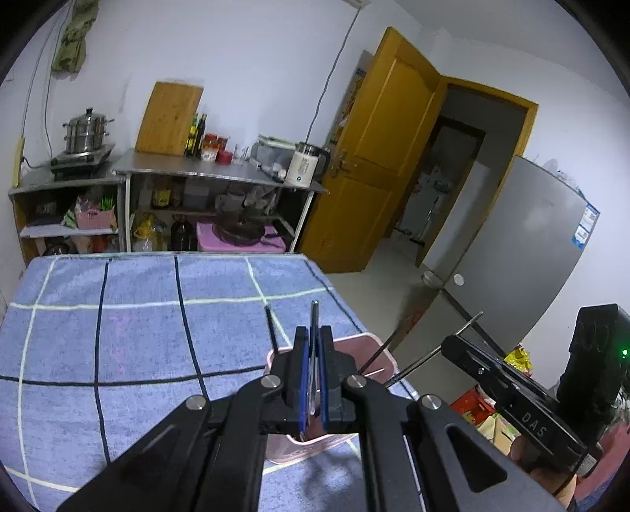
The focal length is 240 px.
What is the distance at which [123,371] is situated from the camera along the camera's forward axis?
24.4 cm

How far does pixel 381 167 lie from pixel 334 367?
1752mm

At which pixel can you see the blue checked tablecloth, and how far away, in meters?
(138, 335), 0.302 meters

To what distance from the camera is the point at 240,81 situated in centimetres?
108.6

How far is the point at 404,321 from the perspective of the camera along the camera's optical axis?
1843 mm

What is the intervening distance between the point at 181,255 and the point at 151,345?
234 mm

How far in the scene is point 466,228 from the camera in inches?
93.88

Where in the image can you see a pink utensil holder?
[375,344]

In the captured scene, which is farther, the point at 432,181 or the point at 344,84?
the point at 432,181

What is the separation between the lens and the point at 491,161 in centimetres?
198.0

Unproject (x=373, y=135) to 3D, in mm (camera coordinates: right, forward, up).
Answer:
(400, 1368, 882)

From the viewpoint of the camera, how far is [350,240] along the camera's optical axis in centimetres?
190.2

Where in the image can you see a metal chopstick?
(314, 315)

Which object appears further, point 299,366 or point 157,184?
point 157,184

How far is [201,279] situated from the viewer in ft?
1.50

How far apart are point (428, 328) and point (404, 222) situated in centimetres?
271.9

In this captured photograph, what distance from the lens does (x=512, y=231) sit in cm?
77.0

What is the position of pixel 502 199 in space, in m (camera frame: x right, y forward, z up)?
(0.843, 0.792, 0.318)

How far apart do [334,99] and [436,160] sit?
93.93 inches

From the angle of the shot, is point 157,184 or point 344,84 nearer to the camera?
point 157,184
